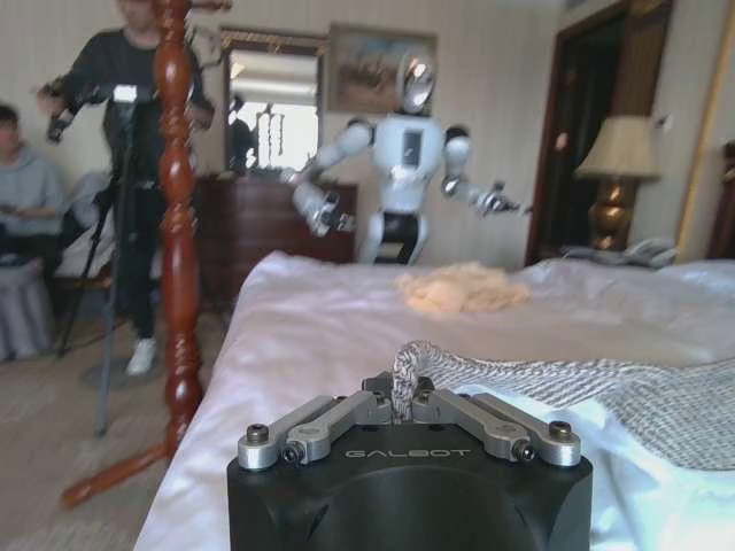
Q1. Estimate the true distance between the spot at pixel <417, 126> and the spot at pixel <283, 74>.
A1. Just about 1904 millimeters.

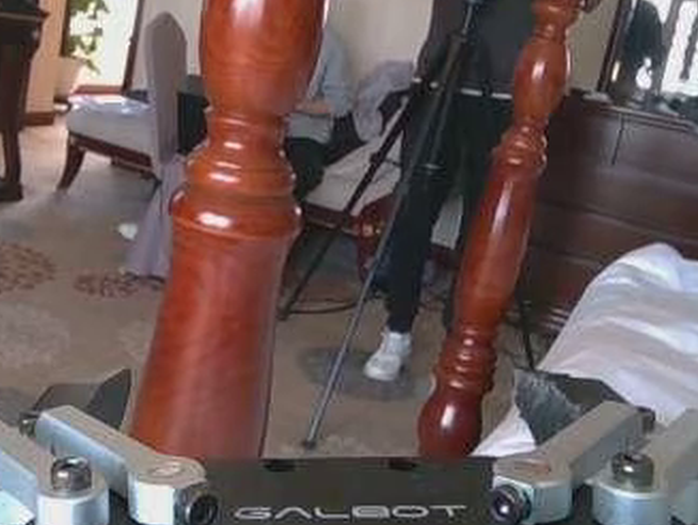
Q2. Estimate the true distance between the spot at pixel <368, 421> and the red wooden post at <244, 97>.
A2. Just about 1781 millimeters.

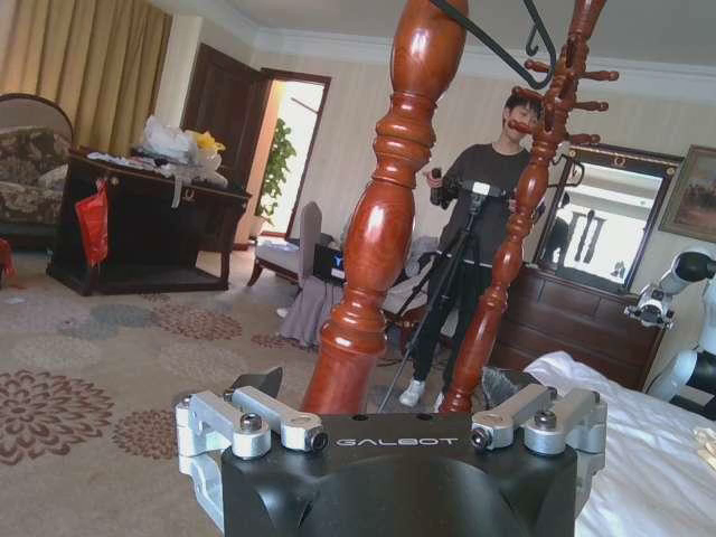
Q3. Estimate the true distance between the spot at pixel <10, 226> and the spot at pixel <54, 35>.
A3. Just about 2184 millimeters.

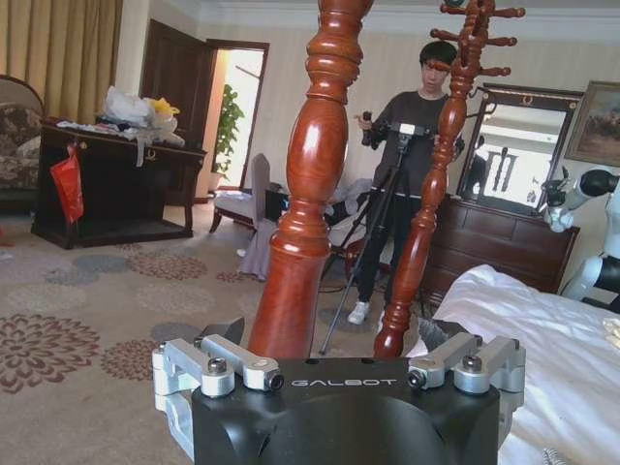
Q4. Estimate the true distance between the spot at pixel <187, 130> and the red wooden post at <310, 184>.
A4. Just about 4686 millimeters.

